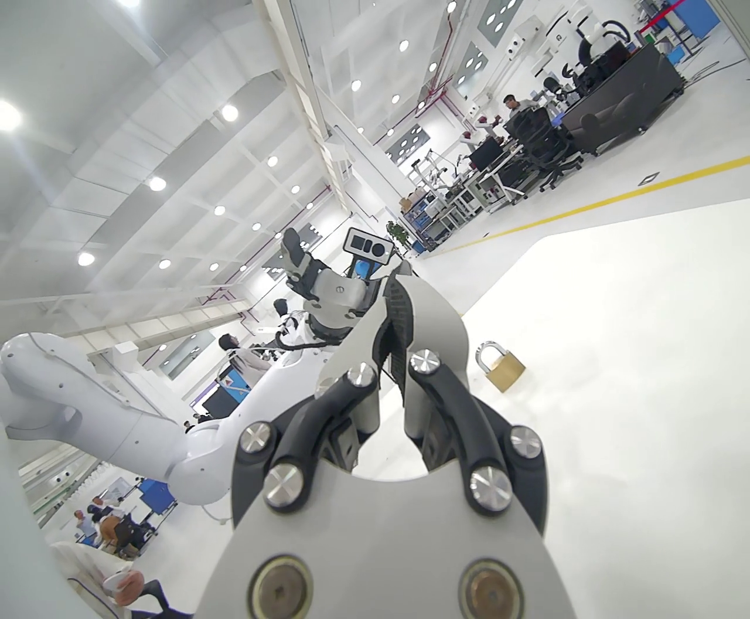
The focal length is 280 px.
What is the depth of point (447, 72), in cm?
561.1
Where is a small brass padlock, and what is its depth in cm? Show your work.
Pixel: (503, 369)
Edges: (485, 375), (510, 351)
Apparent span = √((510 - 485)² + (375 - 351)²) = 35 px
Actual span ≈ 4.4 cm
Depth = focal length × actual span / apparent span = 280 × 4.4 / 35 = 35.2 cm
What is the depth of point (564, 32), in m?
2.758
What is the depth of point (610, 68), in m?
2.583
